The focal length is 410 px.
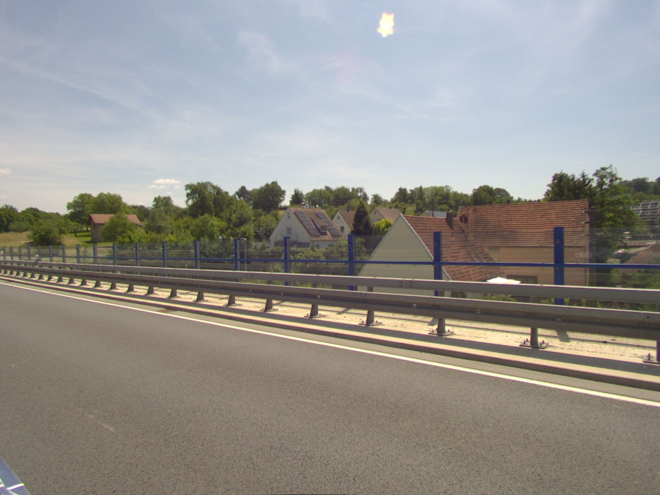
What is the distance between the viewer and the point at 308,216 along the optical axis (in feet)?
225

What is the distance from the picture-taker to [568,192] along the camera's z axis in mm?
60573

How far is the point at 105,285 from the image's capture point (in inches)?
610

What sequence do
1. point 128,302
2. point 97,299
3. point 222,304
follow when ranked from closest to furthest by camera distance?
point 222,304 < point 128,302 < point 97,299

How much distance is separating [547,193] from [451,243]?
108ft

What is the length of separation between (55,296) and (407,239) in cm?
2600

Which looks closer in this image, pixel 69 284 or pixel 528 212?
pixel 69 284

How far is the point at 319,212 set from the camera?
237 ft

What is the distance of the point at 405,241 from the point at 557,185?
40269mm

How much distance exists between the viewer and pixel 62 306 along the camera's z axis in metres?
10.6

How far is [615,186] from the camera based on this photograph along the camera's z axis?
71.0 meters

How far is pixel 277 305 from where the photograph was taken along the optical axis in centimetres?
943

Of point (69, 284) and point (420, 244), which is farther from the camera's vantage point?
point (420, 244)

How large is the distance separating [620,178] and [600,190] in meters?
3.33

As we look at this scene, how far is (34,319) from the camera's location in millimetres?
8599

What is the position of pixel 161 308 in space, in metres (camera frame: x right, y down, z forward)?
(-4.23, 1.49, 10.11)

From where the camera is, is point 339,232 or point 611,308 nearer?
point 611,308

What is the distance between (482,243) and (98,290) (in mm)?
48920

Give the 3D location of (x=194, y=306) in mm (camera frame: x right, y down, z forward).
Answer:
(-3279, 1384, 9765)

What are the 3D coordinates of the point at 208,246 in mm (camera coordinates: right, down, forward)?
(-15783, -119, 52428)

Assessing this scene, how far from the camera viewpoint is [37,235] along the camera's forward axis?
71675mm

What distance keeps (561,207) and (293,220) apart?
3674cm

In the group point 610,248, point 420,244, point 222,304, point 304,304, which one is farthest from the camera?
point 610,248
